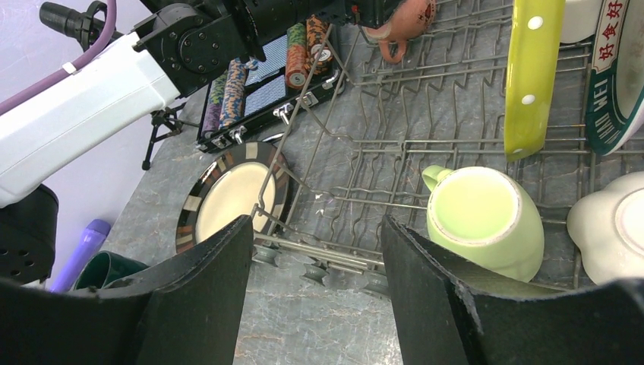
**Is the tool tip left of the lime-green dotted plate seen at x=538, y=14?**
Yes

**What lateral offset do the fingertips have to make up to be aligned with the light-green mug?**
0.106 meters right

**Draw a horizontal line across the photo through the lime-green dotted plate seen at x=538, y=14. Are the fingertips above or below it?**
Below

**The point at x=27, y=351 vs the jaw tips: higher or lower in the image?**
Lower

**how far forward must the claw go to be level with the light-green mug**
0.032 meters

